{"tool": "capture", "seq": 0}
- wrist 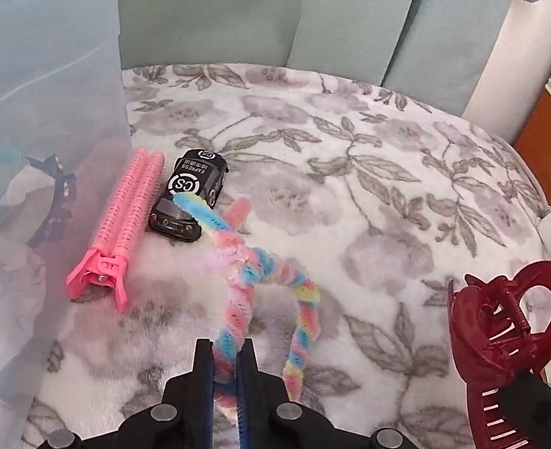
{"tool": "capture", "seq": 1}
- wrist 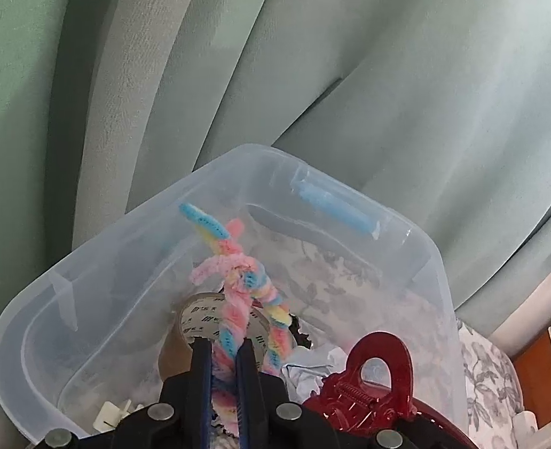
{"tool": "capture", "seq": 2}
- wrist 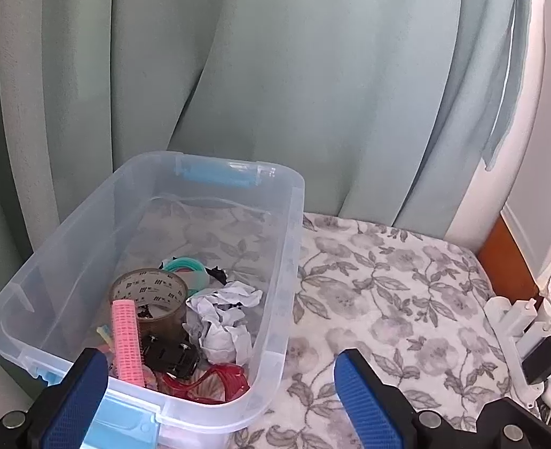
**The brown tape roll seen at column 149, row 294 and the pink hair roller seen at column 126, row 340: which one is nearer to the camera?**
pink hair roller

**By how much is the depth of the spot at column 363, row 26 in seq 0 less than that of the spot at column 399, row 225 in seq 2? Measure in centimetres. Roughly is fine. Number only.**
31

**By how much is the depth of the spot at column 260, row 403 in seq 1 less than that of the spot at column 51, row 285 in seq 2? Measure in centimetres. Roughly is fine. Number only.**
15

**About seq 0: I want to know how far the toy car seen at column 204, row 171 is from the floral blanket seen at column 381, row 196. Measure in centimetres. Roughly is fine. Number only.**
13

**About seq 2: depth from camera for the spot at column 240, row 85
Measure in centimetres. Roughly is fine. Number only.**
40

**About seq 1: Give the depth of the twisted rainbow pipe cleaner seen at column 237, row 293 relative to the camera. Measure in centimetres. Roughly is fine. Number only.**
12

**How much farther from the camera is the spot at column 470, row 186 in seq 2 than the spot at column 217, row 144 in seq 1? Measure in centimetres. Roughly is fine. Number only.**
18

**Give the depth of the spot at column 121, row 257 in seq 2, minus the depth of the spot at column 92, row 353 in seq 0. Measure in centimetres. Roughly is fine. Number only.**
24

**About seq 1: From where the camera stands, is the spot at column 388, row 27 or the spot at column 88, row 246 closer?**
spot at column 88, row 246

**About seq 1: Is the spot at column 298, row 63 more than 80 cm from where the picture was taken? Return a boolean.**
false

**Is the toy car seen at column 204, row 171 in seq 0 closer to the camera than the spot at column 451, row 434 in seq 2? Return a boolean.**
false

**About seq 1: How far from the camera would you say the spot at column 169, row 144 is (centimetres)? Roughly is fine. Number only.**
29

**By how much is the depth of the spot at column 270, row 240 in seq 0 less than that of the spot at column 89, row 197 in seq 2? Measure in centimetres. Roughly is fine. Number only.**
10

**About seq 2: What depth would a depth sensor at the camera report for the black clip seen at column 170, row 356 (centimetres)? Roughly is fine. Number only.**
29

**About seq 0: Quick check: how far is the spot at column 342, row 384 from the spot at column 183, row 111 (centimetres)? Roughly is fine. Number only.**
26

